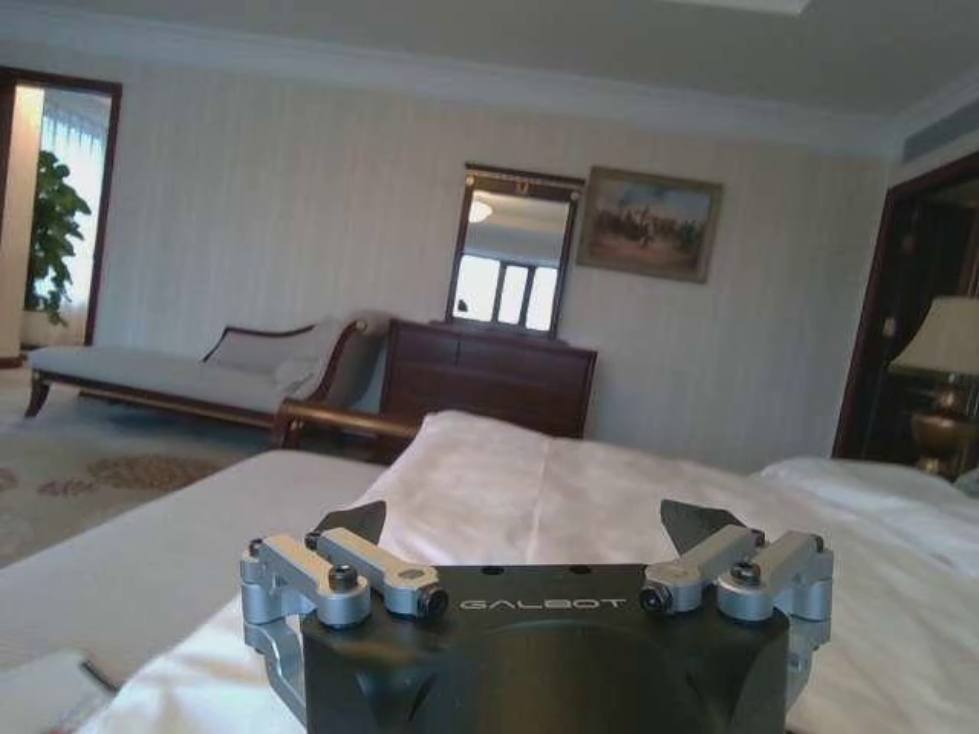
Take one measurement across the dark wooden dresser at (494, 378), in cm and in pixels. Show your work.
True size ≈ 114.3 cm
Edge pixels: (385, 366), (589, 390)
Size in the image = √((589 − 385)² + (390 − 366)²) = 205 px
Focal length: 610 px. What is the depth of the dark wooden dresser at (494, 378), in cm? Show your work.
Distance = focal length × true size / size in the image = 610 × 114.3 / 205 = 340.1 cm
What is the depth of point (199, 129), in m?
3.872
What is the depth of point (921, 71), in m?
2.975
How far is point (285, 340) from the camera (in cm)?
377.7
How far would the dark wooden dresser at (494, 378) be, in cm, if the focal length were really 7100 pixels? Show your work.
Distance = focal length × true size / size in the image = 7100 × 114.3 / 205 = 3958.7 cm
